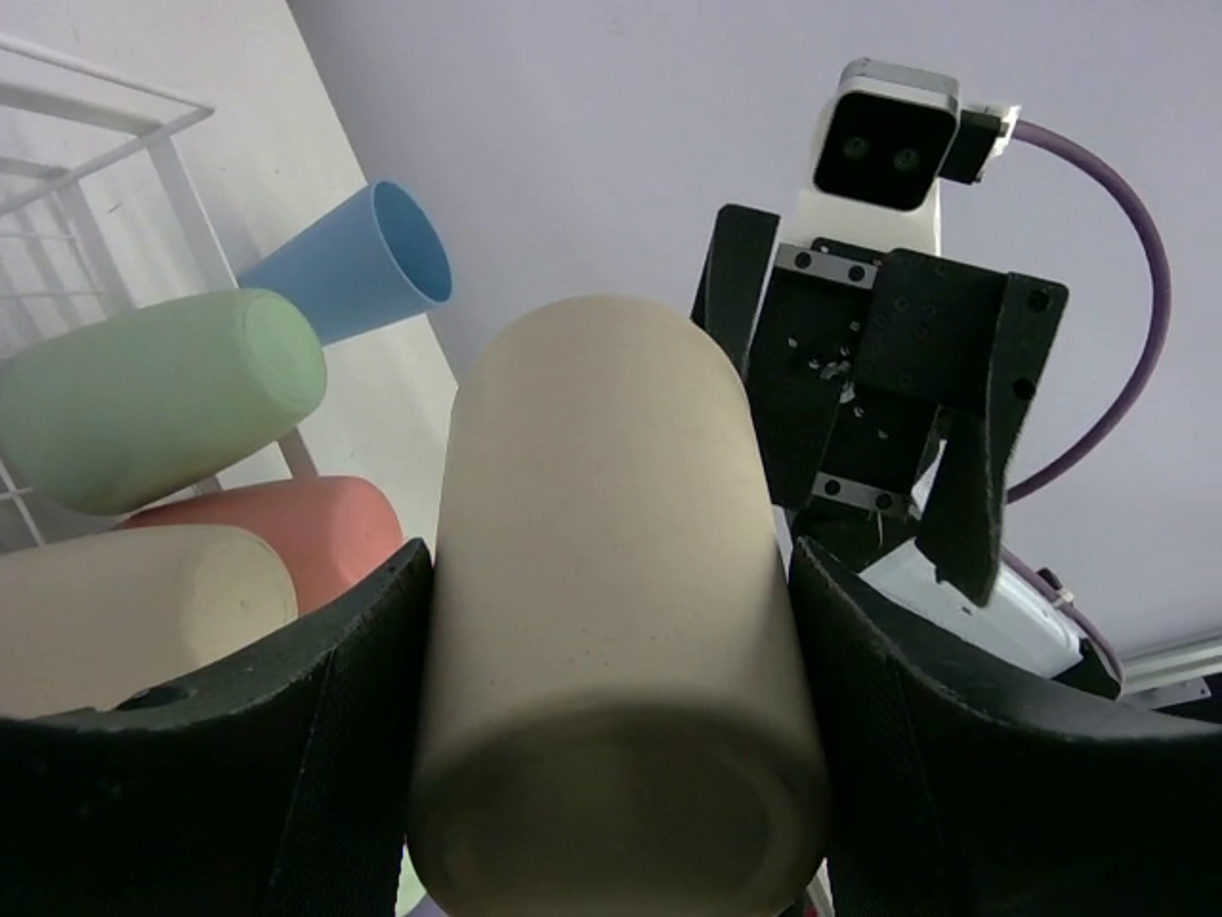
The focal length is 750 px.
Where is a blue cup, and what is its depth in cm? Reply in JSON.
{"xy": [367, 268], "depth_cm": 44.4}
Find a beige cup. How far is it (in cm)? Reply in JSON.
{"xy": [621, 755], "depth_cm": 9.5}
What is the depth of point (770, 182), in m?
0.75
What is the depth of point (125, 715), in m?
0.07
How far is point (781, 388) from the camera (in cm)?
28.1
